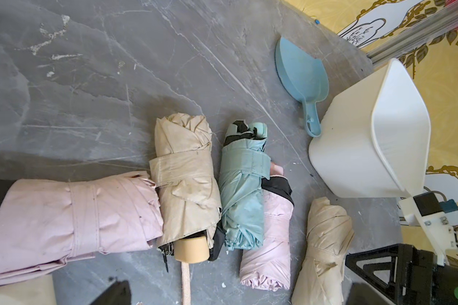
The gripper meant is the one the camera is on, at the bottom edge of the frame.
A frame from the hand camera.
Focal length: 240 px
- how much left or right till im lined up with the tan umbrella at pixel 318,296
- Right: 116 mm.
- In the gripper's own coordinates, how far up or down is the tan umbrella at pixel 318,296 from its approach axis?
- Down: 228 mm.
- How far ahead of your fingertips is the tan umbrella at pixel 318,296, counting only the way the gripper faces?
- 162 mm.
